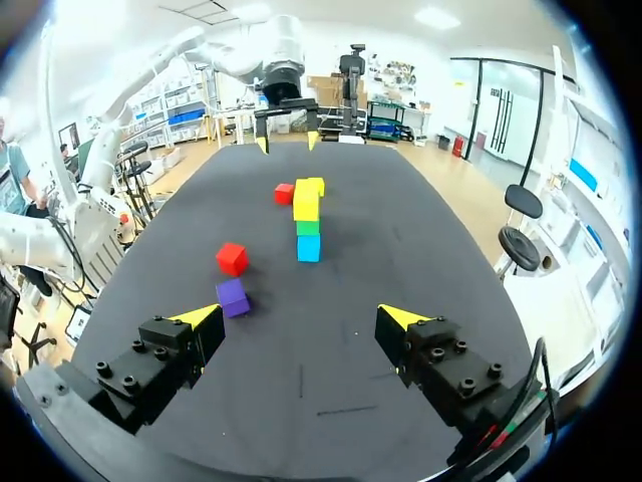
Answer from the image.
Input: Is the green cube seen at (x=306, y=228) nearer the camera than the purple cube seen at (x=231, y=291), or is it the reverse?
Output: The nearer one is the purple cube.
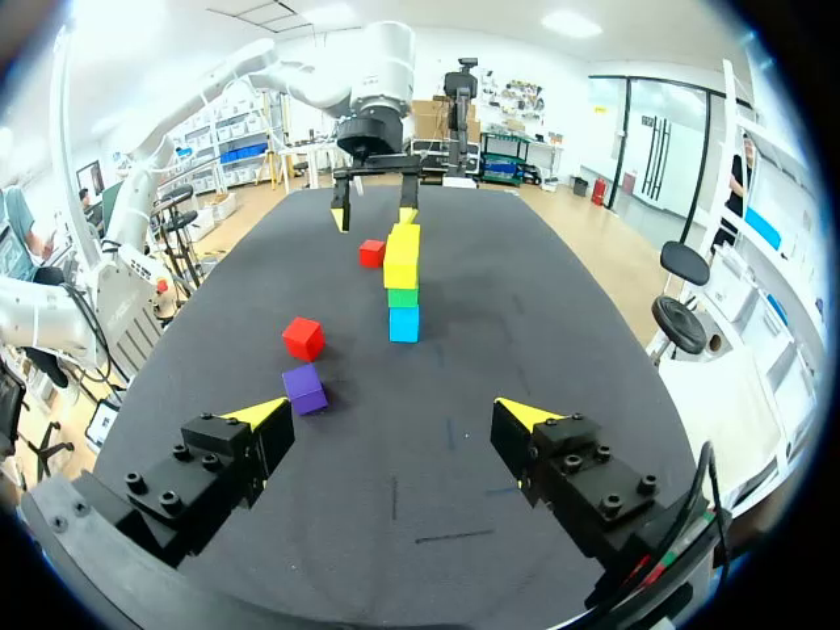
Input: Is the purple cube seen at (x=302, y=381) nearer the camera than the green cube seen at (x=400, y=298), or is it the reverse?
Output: The nearer one is the purple cube.
